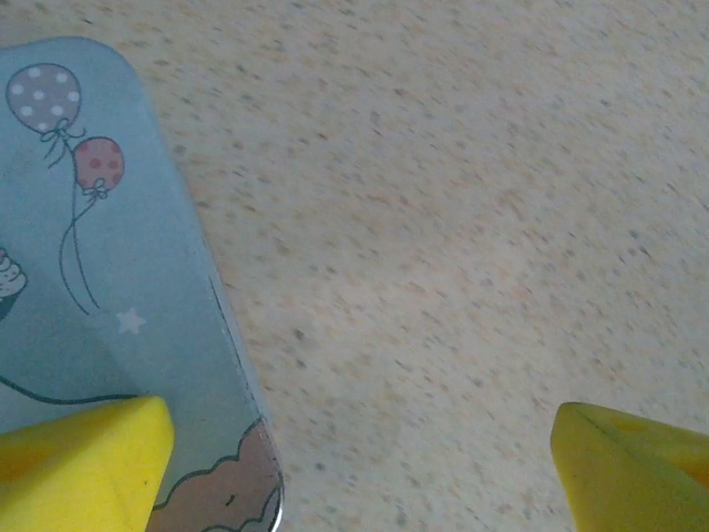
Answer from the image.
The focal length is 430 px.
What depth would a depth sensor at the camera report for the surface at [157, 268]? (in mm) 98 mm
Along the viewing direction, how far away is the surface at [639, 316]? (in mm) 204 mm
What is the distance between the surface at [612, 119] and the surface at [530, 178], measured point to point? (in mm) 61 mm
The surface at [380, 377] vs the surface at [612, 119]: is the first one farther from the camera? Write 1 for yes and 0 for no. 0
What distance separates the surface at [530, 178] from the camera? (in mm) 206 mm
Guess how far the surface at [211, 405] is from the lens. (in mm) 98 mm
